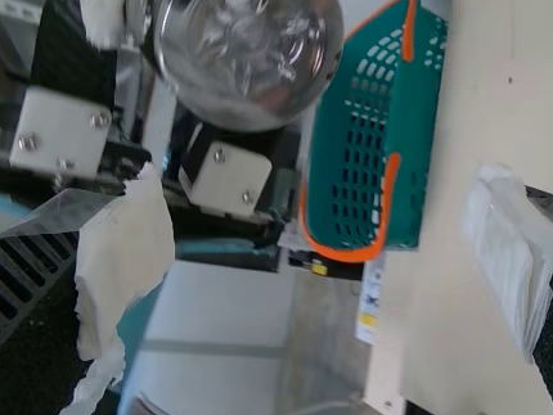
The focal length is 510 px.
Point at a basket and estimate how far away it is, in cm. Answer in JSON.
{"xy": [362, 202], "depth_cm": 86.6}
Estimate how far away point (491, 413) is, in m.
0.496
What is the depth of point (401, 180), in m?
0.641
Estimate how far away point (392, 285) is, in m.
0.713
